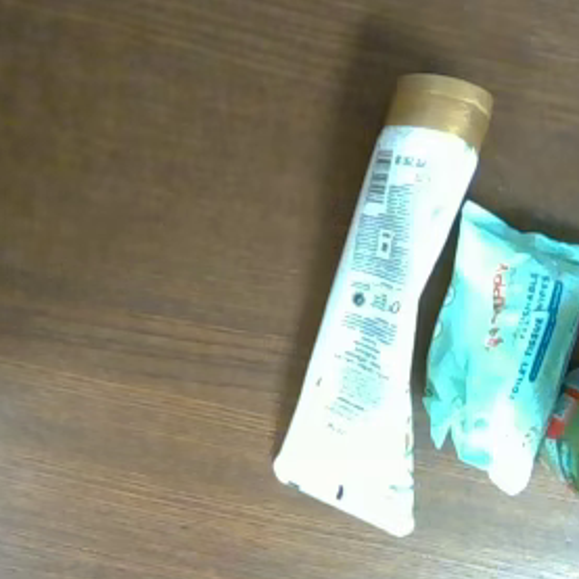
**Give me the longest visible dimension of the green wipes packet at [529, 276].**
0.11 m

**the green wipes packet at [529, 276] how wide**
0.06 m

